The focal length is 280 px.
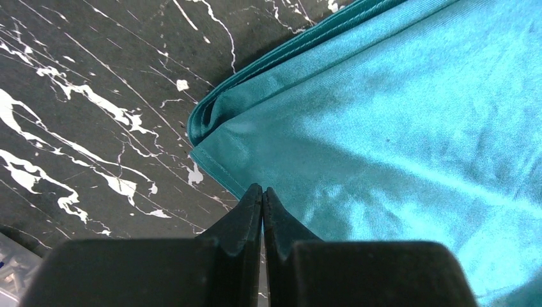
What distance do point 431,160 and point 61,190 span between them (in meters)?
0.23

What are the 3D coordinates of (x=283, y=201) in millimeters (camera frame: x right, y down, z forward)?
(11, 29, 176)

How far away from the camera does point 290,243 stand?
0.07m

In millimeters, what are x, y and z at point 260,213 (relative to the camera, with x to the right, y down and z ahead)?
(-2, 24, 116)

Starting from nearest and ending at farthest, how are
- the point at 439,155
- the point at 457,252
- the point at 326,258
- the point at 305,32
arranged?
the point at 326,258, the point at 305,32, the point at 439,155, the point at 457,252

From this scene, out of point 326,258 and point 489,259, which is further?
point 489,259

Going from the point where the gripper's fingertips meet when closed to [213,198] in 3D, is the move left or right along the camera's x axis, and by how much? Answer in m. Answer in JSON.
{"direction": "left", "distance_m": 0.032}

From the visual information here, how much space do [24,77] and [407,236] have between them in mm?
247

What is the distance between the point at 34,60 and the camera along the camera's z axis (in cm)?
13.7

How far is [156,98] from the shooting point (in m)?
0.15

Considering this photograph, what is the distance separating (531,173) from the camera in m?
0.16

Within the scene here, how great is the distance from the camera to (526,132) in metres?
0.15

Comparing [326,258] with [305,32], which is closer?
[326,258]

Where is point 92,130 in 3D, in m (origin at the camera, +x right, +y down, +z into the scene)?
(-0.098, -0.015, 0.155)

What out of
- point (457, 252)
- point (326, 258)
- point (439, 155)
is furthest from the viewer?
point (457, 252)

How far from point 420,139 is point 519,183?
72 mm

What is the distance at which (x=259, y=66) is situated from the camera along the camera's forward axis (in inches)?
5.35

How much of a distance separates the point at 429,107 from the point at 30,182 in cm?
24.1

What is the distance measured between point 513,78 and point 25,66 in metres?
0.25

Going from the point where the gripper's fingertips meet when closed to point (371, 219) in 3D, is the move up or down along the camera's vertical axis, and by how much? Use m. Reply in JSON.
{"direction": "down", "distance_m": 0.024}

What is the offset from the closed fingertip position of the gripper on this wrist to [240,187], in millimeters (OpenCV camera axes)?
(-13, 1, 18)

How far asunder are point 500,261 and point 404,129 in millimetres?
140

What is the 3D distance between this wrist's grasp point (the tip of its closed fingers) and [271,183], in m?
0.02

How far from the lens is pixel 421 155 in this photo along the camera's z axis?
0.518ft

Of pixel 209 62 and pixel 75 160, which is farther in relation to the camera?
pixel 75 160

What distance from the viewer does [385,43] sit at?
0.422 ft

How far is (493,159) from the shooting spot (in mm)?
158
